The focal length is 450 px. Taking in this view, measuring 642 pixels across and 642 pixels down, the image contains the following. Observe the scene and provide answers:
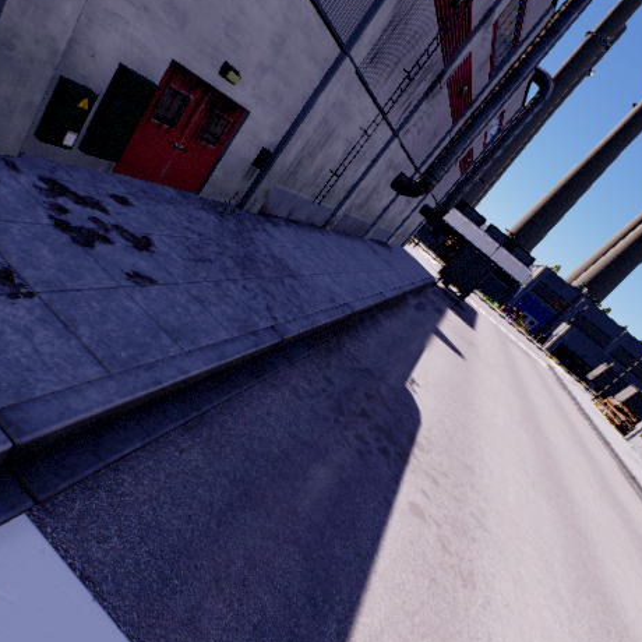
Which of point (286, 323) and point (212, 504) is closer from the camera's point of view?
point (212, 504)

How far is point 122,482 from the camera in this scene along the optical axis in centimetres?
382

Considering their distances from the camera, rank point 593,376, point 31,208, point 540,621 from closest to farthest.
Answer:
1. point 31,208
2. point 540,621
3. point 593,376

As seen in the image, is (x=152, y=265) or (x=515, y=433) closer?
(x=152, y=265)

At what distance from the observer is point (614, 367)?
6832 cm

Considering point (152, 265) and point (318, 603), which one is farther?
point (152, 265)

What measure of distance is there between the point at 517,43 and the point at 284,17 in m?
20.3

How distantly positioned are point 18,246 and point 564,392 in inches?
1666

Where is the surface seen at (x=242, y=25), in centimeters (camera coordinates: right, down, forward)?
(-152, -556, 859)

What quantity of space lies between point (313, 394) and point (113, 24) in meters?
6.42

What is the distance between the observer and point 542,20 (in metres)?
24.2

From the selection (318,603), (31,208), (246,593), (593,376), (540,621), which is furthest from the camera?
(593,376)

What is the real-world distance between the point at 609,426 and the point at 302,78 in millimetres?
39890

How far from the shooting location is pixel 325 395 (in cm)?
789

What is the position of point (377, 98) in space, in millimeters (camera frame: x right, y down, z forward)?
(1884, -7560, 15659)

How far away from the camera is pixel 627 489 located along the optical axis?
2139 cm

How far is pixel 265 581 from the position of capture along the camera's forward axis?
4014 millimetres

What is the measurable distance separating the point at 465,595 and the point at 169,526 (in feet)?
14.2

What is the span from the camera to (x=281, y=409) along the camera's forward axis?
21.4 feet

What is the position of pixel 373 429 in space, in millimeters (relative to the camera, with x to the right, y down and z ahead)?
(932, 1986, 8105)

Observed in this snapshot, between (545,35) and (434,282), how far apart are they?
65.3 ft

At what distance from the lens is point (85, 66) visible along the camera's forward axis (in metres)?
6.70

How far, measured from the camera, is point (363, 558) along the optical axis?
516 centimetres
